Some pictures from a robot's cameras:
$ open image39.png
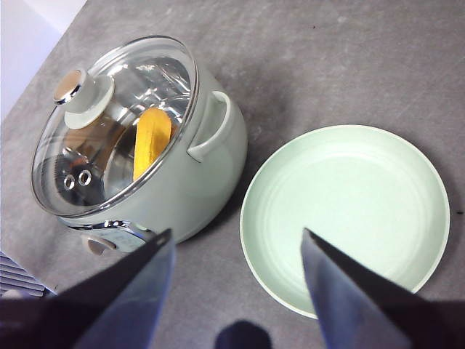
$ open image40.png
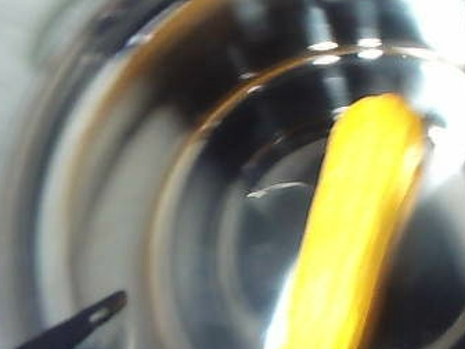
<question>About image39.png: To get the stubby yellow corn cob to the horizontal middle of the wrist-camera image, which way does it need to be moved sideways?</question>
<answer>right</answer>
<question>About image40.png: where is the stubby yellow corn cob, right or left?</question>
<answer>right</answer>
